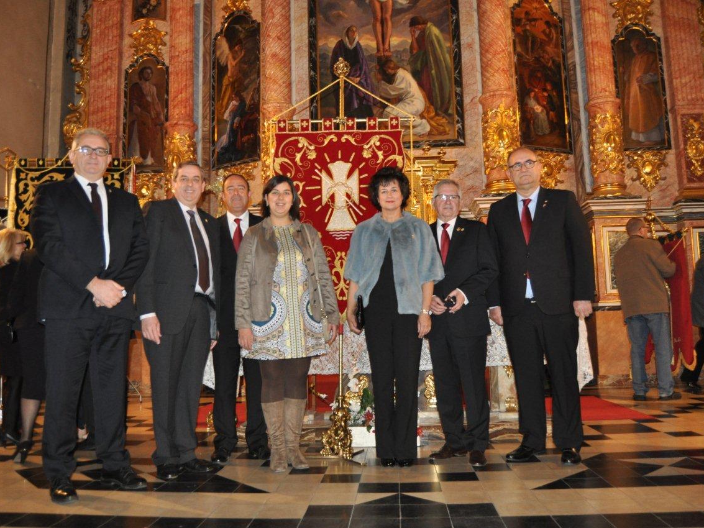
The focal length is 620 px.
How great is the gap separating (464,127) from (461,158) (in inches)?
18.7

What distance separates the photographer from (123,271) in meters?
2.97

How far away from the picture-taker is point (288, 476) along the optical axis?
3119 mm

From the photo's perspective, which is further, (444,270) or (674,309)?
(674,309)

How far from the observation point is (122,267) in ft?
9.71

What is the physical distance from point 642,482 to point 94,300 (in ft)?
8.65

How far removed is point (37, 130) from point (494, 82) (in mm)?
7159

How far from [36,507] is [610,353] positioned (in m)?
6.68

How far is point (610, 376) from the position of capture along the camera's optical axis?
7529 millimetres

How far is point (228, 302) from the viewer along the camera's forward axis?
3.69 meters

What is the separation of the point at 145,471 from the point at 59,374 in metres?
0.85

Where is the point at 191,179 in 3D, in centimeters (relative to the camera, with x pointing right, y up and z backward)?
(-88, 47, -340)

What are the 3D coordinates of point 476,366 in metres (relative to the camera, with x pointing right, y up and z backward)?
(0.70, -0.57, -3.50)

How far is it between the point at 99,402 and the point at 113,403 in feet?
0.21

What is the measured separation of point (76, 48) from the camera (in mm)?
10831

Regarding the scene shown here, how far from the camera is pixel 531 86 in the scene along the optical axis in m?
9.59

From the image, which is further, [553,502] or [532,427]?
[532,427]

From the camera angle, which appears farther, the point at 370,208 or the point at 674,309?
the point at 674,309

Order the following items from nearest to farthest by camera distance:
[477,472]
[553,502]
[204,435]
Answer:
[553,502]
[477,472]
[204,435]

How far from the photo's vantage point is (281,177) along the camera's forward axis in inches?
129

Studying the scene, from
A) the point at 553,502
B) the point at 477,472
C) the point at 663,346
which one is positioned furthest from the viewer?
the point at 663,346

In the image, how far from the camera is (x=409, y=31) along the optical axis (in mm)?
9669

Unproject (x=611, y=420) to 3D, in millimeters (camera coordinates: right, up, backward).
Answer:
(2006, -1211, -4889)
